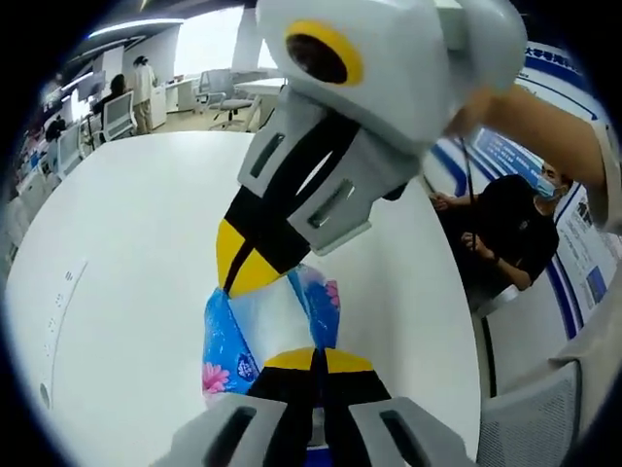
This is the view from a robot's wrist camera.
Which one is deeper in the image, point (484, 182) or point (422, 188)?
point (484, 182)

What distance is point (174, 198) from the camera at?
25.0 cm

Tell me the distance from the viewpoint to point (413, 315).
21.8 cm

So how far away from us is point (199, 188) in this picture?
27.5 cm

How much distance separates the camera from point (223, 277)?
11.7 cm

